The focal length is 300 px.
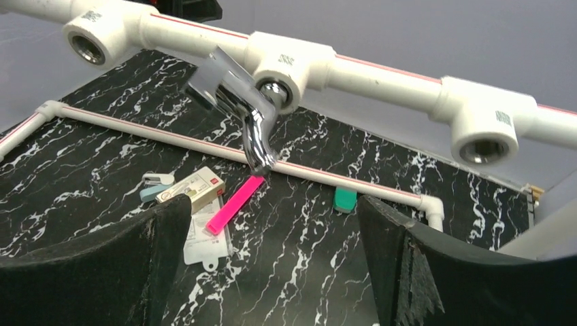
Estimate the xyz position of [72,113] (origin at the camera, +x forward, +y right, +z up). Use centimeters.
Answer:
(67.2, -49.9, 12.1)

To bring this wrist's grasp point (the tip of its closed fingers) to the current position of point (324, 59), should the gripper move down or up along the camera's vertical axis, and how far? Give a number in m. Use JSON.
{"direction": "up", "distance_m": 0.095}

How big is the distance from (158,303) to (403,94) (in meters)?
0.20

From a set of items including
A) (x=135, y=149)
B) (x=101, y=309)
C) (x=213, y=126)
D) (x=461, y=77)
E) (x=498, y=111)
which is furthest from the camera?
(x=213, y=126)

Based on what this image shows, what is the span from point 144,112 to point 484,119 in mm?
721

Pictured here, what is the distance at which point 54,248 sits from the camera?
8.0 cm

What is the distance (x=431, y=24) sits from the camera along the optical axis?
560 millimetres

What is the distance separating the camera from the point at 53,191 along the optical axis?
21.90 inches

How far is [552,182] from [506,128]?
0.66 metres

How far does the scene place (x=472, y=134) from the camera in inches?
7.42

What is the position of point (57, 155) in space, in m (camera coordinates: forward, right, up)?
(0.611, -0.485, 0.023)

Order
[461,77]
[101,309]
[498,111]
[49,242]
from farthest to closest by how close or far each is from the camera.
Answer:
[461,77]
[49,242]
[498,111]
[101,309]

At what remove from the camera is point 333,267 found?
51.6 centimetres

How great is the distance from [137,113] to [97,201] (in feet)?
0.84

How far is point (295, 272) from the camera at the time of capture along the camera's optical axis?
0.51 metres

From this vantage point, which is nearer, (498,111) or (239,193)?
(498,111)

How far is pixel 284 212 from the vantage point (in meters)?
0.58

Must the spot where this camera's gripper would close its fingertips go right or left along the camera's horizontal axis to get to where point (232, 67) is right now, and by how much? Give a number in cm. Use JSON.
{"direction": "left", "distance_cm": 2.5}

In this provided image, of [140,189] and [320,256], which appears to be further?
[140,189]

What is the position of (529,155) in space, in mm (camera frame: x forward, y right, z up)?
(644, 531, 24)

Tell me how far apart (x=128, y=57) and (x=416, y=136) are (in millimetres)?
831

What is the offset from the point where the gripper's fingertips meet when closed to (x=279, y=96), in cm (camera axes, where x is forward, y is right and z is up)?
(4.8, 0.2, 6.4)

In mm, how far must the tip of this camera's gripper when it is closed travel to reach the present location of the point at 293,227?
422

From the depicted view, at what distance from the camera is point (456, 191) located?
65.3cm

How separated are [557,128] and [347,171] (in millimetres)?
466

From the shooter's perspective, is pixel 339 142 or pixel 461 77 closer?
pixel 461 77

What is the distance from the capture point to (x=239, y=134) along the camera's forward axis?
2.304ft
